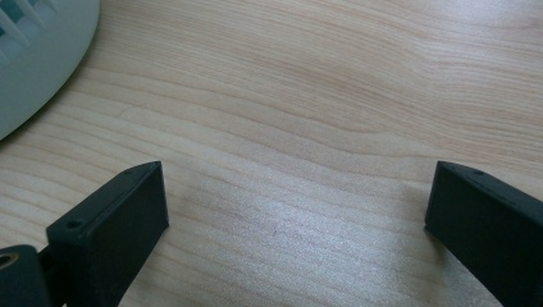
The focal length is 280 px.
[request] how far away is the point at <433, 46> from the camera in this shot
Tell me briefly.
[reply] Somewhere near 140 millimetres.
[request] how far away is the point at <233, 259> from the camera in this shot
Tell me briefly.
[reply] Somewhere near 98 millimetres.
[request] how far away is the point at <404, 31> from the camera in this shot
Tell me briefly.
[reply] Somewhere near 145 millimetres.
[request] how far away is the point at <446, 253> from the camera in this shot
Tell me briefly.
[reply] Somewhere near 98 millimetres.
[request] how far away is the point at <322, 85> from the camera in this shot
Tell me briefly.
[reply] Somewhere near 129 millimetres.
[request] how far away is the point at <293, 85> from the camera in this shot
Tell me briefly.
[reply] Somewhere near 128 millimetres.
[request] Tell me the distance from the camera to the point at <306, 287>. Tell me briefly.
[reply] Approximately 93 millimetres.
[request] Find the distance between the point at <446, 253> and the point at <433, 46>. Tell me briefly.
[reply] Approximately 101 millimetres.
